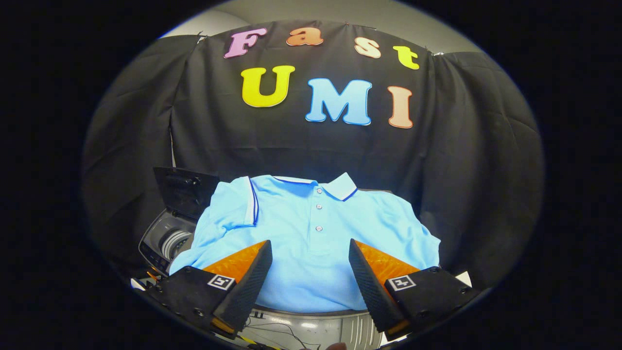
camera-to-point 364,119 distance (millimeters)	769
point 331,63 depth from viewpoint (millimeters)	646
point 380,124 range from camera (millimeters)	768
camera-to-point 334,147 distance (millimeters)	848
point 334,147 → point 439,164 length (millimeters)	618
